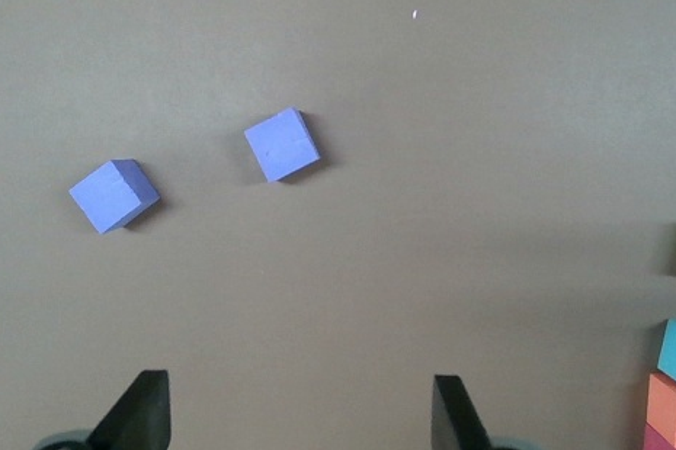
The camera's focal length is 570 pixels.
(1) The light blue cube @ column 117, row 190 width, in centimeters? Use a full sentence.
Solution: A gripper closing on the light blue cube @ column 117, row 190 needs an opening of about 7.7 cm.
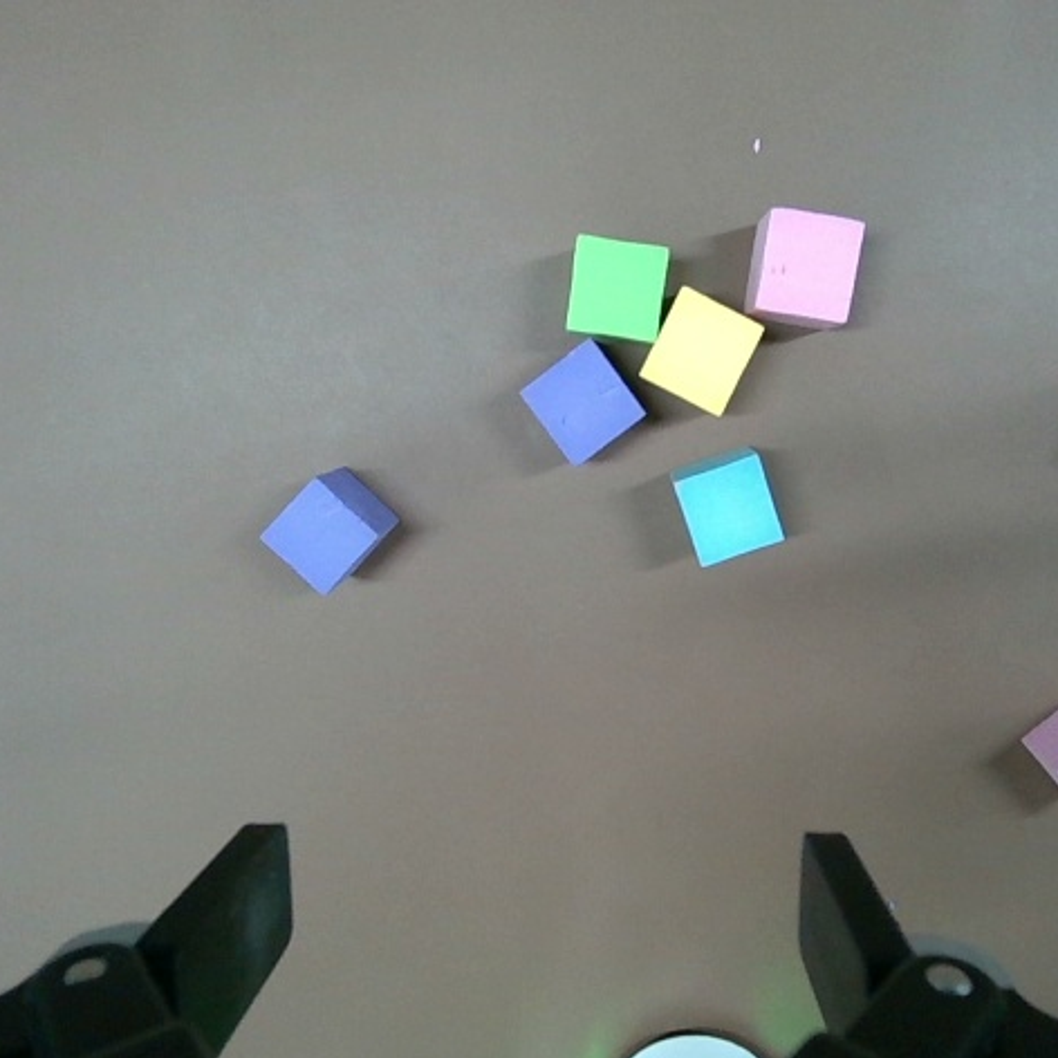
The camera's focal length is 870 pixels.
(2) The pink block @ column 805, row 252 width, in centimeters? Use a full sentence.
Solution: A gripper closing on the pink block @ column 805, row 252 needs an opening of about 6.5 cm.
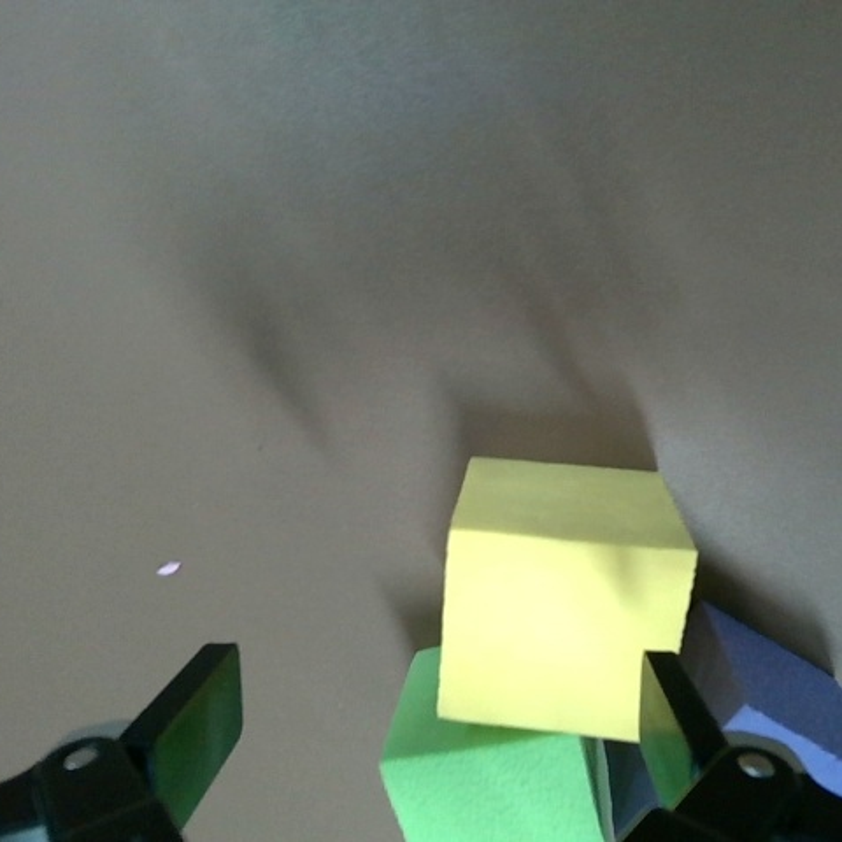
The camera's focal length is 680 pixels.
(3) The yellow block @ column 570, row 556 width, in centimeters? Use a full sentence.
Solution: A gripper closing on the yellow block @ column 570, row 556 needs an opening of about 6.3 cm.
